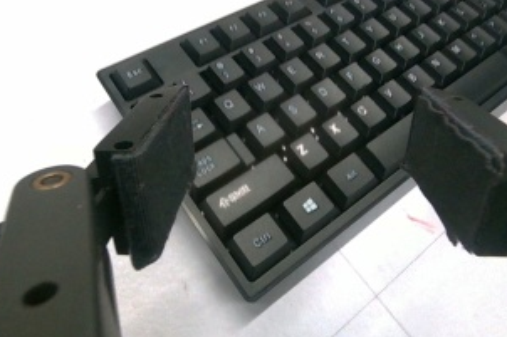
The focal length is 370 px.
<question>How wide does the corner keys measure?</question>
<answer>1.5 centimetres</answer>
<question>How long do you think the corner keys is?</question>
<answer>3.6 centimetres</answer>
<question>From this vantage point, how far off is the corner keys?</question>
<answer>14.9 centimetres</answer>
